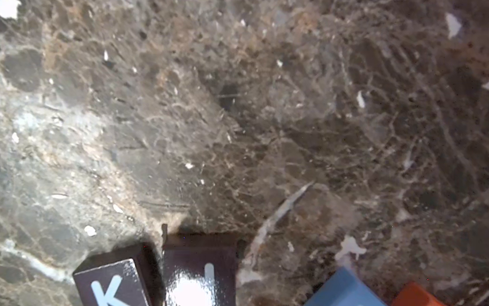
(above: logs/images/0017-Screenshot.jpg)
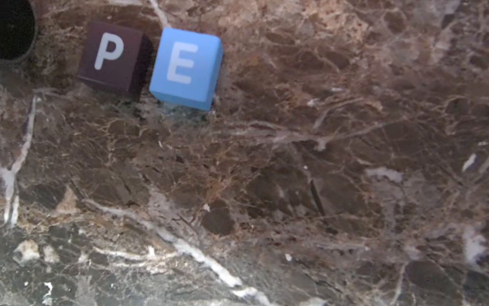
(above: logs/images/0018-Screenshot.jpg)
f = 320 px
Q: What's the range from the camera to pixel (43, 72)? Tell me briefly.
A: Depth: 173 millimeters.
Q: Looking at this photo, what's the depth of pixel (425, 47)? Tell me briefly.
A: Approximately 169 millimeters.
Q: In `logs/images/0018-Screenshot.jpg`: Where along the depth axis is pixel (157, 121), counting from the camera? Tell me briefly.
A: 167 millimeters, roughly.
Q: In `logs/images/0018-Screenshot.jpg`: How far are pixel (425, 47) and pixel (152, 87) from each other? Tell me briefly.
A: That's roughly 131 millimeters.
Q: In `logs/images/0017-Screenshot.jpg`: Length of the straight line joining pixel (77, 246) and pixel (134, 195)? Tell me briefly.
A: Around 36 millimeters, point to point.
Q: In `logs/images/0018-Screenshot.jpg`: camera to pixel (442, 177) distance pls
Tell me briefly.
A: Close to 160 millimeters.
